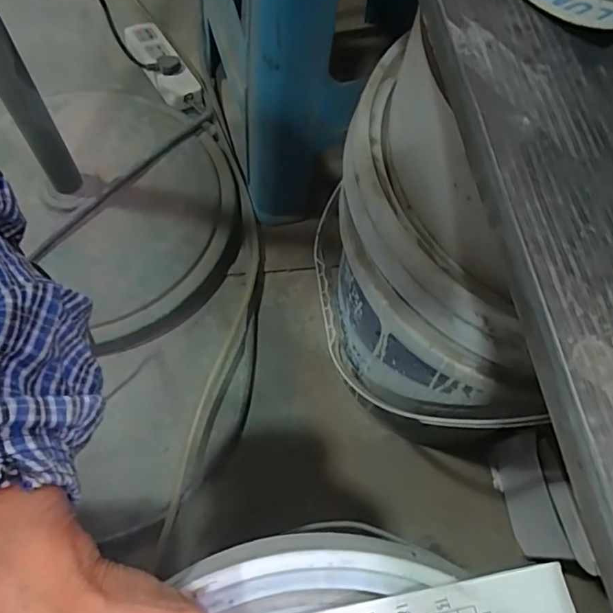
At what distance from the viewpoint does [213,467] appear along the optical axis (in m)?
0.626

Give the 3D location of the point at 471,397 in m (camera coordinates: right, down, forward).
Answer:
(0.132, 0.072, 0.416)

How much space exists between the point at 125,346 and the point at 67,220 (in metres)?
0.187

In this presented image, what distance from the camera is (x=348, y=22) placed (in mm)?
972

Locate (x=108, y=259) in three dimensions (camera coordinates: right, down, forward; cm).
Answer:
(-25.9, -6.2, 67.6)

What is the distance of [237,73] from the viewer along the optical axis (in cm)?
66.5

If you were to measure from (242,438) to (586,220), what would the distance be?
54.0 centimetres

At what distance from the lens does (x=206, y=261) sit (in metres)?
0.702

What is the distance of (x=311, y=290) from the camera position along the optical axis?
2.378 ft

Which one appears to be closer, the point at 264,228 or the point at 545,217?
the point at 545,217

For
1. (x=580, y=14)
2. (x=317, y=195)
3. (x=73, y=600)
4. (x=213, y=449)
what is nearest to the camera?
(x=73, y=600)

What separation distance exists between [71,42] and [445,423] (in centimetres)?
88.6

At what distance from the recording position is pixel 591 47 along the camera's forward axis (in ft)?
0.672

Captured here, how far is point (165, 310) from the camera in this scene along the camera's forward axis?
2.199 ft

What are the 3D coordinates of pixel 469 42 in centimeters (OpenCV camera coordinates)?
(6.2, -10.1, 19.7)

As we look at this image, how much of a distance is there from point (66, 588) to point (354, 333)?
351mm

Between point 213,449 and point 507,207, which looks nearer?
point 507,207

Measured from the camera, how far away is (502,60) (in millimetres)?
195

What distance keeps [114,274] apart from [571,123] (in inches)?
23.44

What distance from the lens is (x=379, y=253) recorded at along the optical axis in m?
0.334

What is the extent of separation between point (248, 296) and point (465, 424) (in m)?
0.382

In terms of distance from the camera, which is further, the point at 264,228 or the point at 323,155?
the point at 264,228

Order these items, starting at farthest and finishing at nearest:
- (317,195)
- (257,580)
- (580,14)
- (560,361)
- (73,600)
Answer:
(317,195)
(257,580)
(580,14)
(73,600)
(560,361)
